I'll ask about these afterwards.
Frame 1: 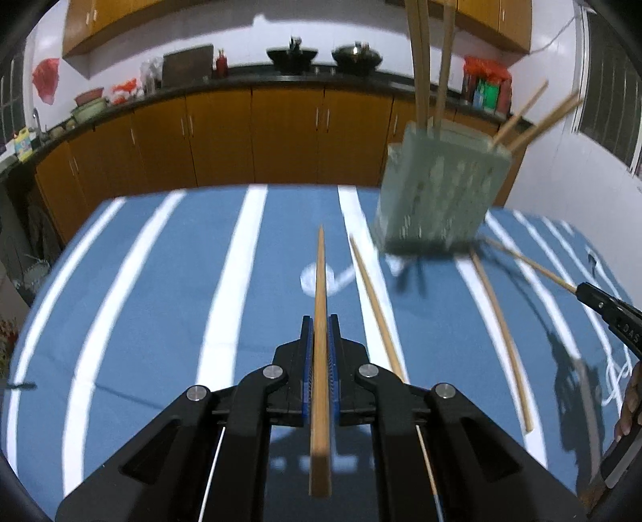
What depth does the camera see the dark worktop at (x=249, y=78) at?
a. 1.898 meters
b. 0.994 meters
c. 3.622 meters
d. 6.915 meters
b.
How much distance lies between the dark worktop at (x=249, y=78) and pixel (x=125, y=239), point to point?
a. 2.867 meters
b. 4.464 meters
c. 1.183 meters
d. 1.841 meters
c.
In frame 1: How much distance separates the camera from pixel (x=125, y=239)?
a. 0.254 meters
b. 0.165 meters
a.
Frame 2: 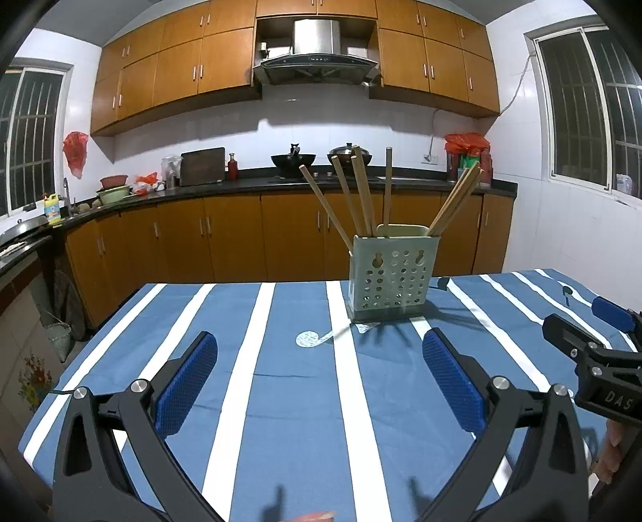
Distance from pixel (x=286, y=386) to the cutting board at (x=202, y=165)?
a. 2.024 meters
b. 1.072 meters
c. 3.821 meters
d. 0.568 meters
a.
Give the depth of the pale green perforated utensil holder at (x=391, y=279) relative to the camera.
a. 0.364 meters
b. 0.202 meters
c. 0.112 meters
a.
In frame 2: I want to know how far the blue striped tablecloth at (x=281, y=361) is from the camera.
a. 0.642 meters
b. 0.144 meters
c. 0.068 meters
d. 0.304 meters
d.
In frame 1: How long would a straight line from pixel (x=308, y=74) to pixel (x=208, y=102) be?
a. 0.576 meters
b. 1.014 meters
a.
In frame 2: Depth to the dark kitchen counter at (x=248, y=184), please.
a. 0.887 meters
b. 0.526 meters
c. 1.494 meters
c.
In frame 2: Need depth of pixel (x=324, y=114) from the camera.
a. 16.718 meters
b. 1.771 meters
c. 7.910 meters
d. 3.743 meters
b.
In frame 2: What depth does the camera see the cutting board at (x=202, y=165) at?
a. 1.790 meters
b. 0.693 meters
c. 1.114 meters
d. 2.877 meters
a.
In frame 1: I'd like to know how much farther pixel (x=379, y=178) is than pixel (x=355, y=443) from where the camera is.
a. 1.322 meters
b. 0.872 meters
a.
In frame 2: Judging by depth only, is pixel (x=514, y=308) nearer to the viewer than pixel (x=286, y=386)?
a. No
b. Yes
a.
